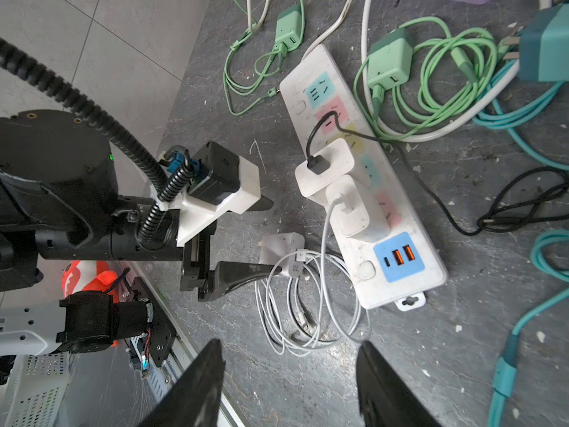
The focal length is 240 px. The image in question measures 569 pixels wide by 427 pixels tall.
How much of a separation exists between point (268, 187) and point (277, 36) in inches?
8.82

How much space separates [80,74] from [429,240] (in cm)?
74.2

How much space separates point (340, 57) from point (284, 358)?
37.8 cm

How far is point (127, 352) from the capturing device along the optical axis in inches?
20.57

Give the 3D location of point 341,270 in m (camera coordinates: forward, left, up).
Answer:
(0.273, -0.066, -0.062)

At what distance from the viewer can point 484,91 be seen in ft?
0.694

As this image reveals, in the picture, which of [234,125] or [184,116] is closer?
[234,125]

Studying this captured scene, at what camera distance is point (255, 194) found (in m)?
0.175

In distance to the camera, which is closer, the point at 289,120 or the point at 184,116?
the point at 289,120

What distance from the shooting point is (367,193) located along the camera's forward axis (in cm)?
20.4

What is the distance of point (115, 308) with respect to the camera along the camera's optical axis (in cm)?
43.9

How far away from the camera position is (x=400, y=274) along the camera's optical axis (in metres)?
0.209

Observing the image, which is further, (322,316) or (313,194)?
(322,316)

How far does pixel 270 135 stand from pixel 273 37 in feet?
0.582

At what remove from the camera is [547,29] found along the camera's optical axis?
0.516 ft

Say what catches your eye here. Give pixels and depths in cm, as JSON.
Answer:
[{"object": "strip", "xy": [388, 292], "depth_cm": 21.3}, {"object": "plug", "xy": [282, 246], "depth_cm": 29.5}]

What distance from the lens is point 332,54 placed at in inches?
13.21

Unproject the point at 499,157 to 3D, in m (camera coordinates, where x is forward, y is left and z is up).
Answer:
(0.204, -0.188, 0.046)
